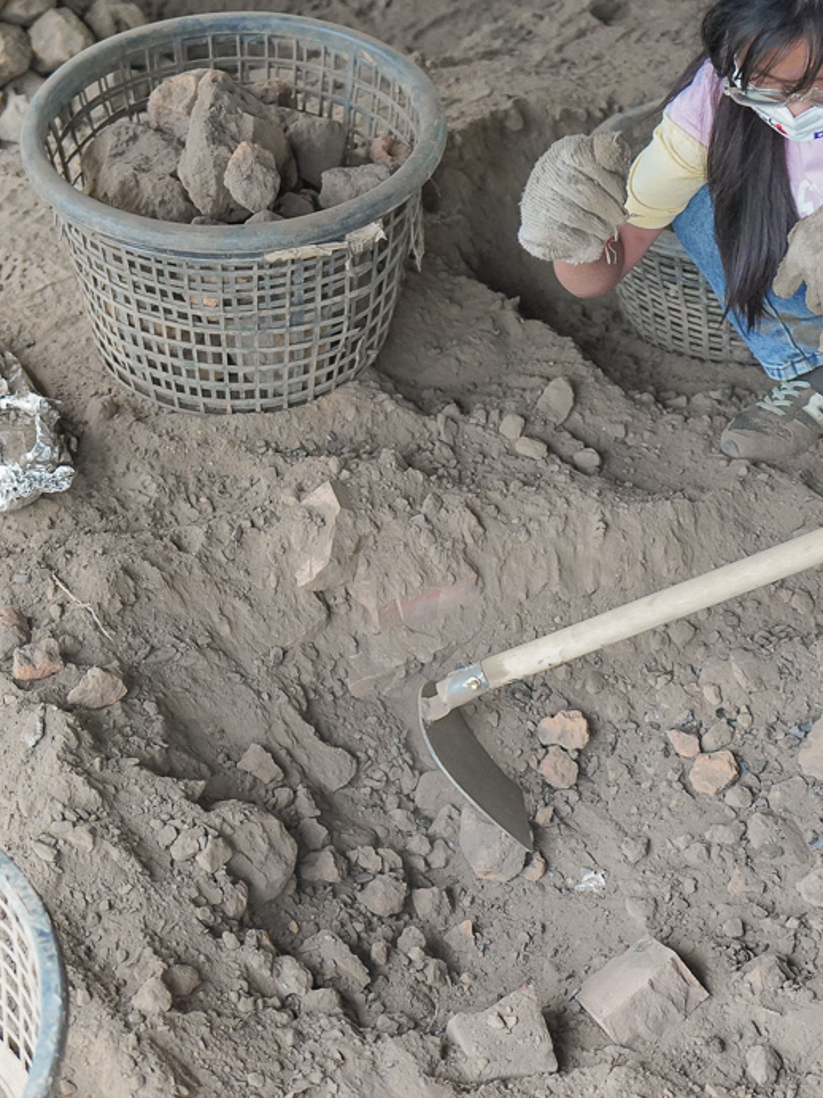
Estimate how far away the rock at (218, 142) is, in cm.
218.0
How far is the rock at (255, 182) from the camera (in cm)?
211.9
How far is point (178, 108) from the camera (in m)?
2.346
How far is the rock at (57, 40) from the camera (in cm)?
315.6
